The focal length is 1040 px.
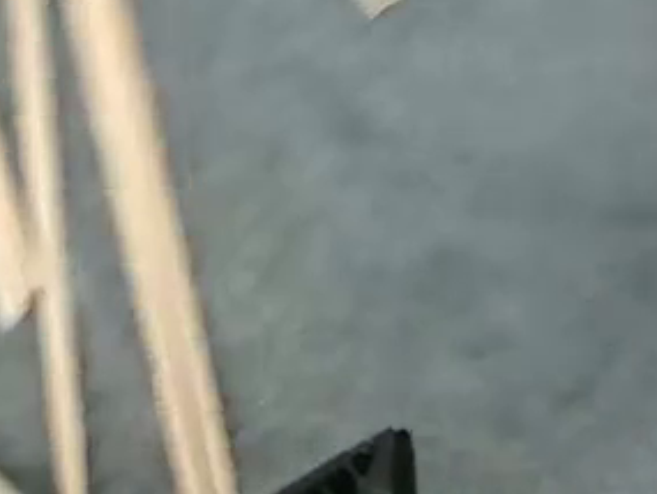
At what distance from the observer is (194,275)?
275 millimetres

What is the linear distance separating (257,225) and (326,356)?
1.57 inches

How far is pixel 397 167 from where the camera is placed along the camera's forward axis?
0.290 meters

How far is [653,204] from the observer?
31.4 centimetres

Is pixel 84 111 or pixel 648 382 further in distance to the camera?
pixel 648 382

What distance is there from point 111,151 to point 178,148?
16 millimetres

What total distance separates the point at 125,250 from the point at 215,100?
0.044 m

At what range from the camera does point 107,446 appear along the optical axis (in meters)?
0.271

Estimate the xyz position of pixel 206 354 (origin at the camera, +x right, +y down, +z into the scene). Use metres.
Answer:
(-0.031, 0.028, 0.276)

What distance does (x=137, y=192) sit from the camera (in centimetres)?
26.8

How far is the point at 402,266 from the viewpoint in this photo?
291 mm

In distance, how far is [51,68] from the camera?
0.870 ft

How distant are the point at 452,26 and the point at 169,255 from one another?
10.1 centimetres

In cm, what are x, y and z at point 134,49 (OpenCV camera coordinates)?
(-4.6, -4.8, 27.0)

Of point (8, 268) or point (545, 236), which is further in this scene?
point (545, 236)

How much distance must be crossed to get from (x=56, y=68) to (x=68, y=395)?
78 millimetres

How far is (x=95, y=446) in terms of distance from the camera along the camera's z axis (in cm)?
27.0

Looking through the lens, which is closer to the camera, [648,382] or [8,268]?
[8,268]

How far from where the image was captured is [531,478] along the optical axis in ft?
1.009

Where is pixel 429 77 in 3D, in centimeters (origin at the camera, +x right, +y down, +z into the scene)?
(2.8, -4.7, 29.2)

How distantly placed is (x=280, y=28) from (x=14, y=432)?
120 mm
